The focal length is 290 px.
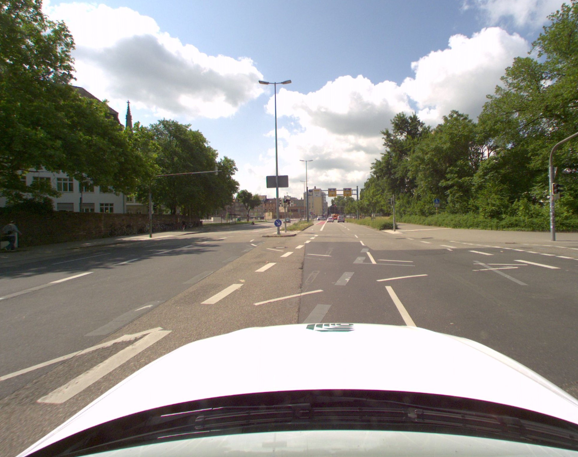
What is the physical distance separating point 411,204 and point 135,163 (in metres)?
37.1

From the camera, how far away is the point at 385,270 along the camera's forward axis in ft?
25.3

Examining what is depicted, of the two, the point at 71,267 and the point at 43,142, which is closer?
the point at 71,267

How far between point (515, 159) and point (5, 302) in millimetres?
34683

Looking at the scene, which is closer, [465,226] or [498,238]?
[498,238]

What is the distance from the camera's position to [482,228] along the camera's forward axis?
21.8 meters

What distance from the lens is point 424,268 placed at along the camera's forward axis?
762 cm

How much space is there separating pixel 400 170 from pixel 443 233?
27.2 m

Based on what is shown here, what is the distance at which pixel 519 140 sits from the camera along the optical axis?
88.5 ft

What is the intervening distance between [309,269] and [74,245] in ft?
68.9

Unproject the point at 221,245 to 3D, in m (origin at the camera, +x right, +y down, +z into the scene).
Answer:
(-3.60, 0.91, 16.71)

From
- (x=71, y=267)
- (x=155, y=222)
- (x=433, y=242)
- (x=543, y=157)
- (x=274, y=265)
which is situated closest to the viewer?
(x=274, y=265)

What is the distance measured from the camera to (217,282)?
23.2ft

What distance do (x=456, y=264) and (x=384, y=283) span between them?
11.4 feet

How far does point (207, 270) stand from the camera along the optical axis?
8617mm

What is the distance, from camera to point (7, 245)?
18.2 m

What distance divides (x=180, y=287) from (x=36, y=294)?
3.24m

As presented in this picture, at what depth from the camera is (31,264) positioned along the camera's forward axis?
13.4 m

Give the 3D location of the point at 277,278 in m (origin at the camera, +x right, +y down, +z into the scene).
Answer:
(-0.21, 1.19, 7.14)

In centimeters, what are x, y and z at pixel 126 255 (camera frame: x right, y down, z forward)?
(-734, 120, 1450)

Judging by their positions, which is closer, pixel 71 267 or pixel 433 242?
pixel 71 267

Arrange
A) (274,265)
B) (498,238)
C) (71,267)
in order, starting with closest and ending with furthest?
(274,265)
(71,267)
(498,238)

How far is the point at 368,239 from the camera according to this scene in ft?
58.0
